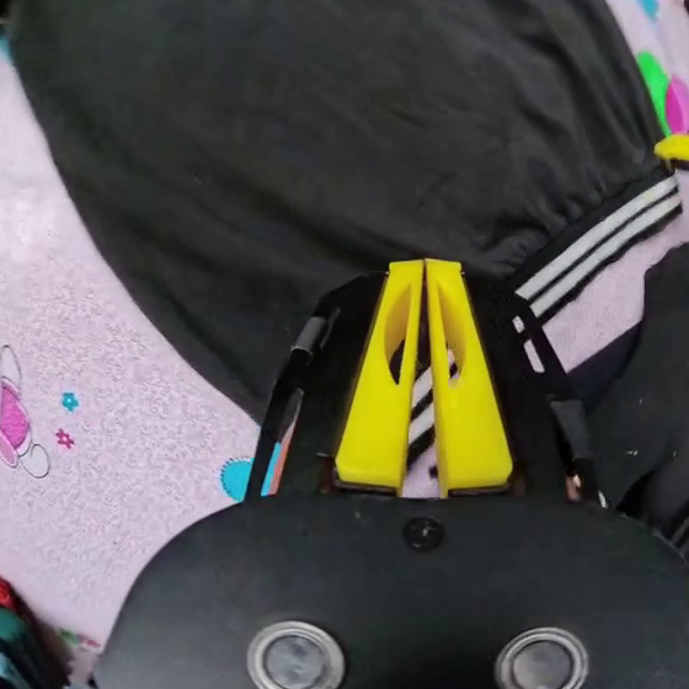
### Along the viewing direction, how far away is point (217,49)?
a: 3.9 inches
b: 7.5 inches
b

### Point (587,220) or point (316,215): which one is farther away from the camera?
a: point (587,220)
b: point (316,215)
a

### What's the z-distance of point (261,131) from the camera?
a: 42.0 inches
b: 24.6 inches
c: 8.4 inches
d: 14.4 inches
c

